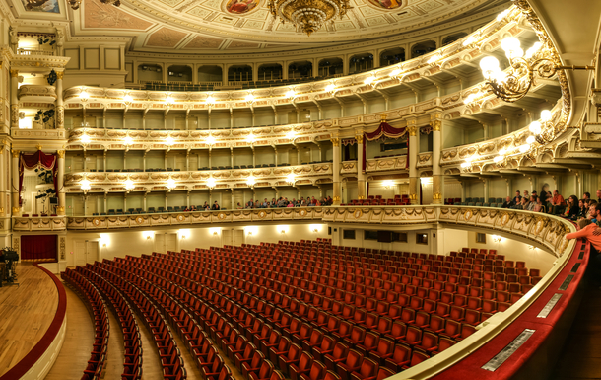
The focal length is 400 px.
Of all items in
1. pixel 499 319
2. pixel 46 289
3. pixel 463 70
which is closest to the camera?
pixel 499 319

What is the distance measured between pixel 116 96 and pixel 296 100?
8515mm

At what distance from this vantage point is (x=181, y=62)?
22.0 m

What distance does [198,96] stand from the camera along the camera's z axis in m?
20.0

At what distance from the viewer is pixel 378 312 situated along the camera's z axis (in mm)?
6734

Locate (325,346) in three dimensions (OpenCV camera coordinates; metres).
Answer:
(0.35, 2.19, 5.55)

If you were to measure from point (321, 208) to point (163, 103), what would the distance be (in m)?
9.67

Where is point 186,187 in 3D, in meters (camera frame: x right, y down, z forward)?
(-5.56, -0.14, 19.38)

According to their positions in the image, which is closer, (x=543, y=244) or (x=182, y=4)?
(x=543, y=244)

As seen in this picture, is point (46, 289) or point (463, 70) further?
point (463, 70)

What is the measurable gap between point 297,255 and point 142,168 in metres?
11.3

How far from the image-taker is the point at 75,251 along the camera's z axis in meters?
16.2

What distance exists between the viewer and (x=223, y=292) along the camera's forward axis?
366 inches

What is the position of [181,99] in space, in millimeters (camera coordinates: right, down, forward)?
(-5951, -4543, 19859)

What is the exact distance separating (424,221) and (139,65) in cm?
1735

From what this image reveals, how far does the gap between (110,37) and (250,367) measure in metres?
18.9

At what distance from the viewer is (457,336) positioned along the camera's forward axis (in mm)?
5352

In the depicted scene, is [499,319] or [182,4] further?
[182,4]

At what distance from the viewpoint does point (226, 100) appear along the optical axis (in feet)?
65.9

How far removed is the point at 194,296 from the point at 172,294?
1.08 meters

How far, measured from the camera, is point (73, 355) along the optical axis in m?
6.75

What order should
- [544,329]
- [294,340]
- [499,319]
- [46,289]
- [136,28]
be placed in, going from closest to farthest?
[544,329] → [499,319] → [294,340] → [46,289] → [136,28]

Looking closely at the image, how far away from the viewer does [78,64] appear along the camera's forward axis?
1912cm
